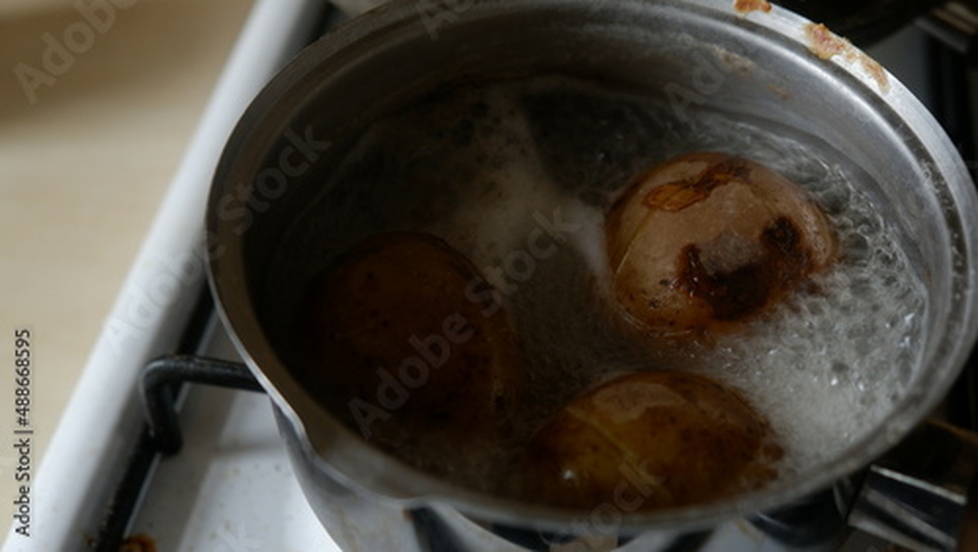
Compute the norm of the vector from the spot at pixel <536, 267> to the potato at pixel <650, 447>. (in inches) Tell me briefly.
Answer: Roughly 4.0 inches.
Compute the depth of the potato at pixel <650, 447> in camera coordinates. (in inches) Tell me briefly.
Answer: Approximately 16.6 inches.
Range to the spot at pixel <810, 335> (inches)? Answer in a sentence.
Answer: The camera is 18.6 inches from the spot at pixel <810, 335>.
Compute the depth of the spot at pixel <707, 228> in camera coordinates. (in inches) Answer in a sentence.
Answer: The depth is 18.4 inches.
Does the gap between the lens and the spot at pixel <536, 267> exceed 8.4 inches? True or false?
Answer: True
